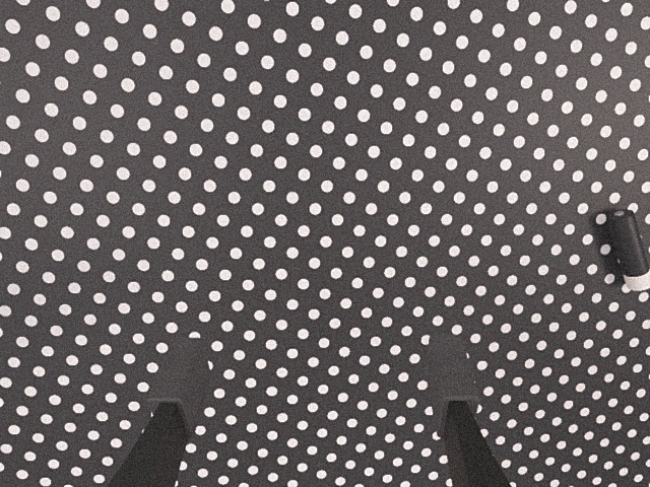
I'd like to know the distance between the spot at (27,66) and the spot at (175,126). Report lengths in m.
0.075 meters
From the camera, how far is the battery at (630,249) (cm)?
28.1 centimeters
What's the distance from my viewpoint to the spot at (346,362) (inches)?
11.7 inches
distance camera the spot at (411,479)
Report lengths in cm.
32.7 centimeters
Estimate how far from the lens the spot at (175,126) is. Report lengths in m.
0.250 meters
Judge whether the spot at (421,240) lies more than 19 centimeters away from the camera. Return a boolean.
true
